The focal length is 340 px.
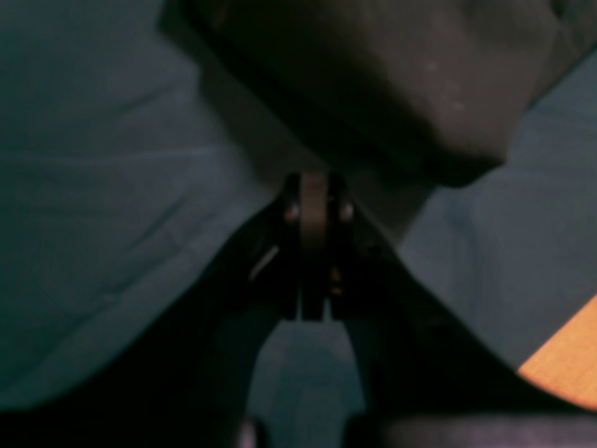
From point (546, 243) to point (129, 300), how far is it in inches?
8.14

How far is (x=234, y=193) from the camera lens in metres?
0.15

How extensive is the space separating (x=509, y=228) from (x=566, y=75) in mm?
85

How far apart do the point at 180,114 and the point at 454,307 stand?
6.27 inches

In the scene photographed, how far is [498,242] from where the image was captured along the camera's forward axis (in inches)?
6.60

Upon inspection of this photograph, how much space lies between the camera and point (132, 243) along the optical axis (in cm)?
15.1

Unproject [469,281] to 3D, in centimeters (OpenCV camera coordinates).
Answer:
(8.7, 2.9, 16.7)

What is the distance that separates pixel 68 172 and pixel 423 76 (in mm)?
147

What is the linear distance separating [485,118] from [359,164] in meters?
0.06

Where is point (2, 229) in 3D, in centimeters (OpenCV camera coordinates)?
(-12.4, 0.2, 14.6)

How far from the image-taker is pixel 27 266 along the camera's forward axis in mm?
148

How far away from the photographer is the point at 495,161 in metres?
0.11

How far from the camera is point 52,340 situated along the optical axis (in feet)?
0.49

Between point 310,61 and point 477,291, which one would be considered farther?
point 477,291

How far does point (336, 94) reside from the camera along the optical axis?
0.13 m

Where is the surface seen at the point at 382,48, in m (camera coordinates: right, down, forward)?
(0.028, -0.059, 0.112)

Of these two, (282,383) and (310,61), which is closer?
(310,61)

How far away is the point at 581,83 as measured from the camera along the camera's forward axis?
0.17 metres

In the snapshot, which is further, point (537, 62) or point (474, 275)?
point (474, 275)

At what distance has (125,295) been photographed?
0.15 meters

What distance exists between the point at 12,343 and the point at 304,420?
5.25 inches
